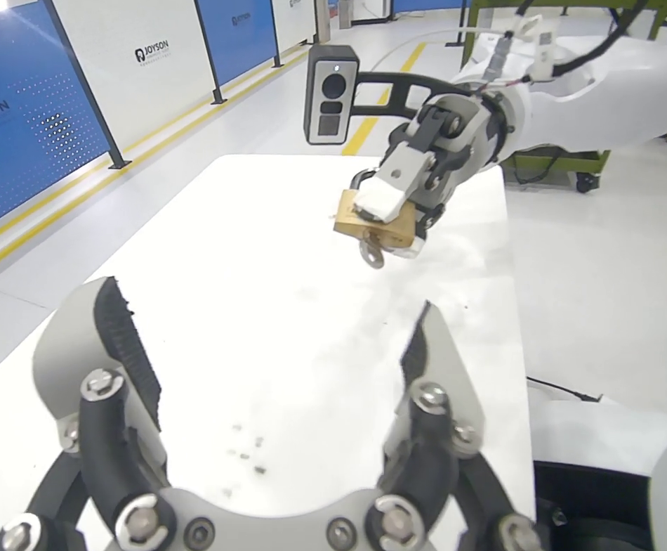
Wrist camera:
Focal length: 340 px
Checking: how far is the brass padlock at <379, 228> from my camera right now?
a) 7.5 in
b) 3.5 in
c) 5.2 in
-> a)
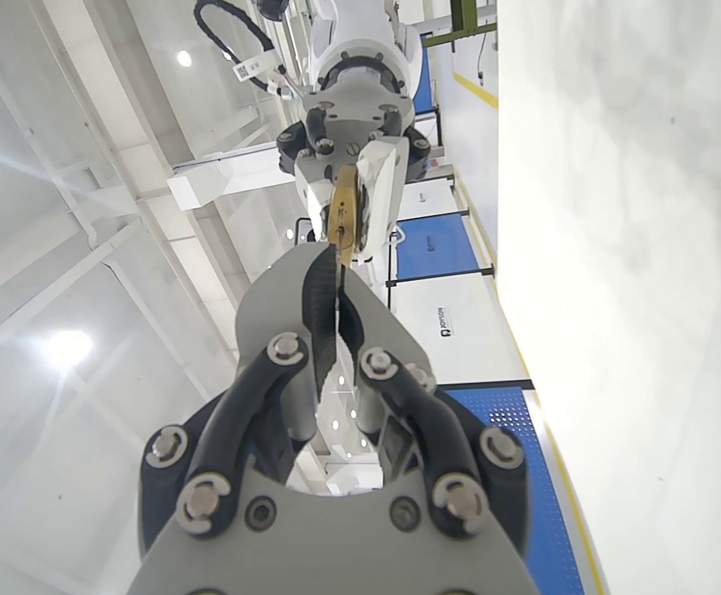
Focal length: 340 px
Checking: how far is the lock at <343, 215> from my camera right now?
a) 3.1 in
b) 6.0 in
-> b)
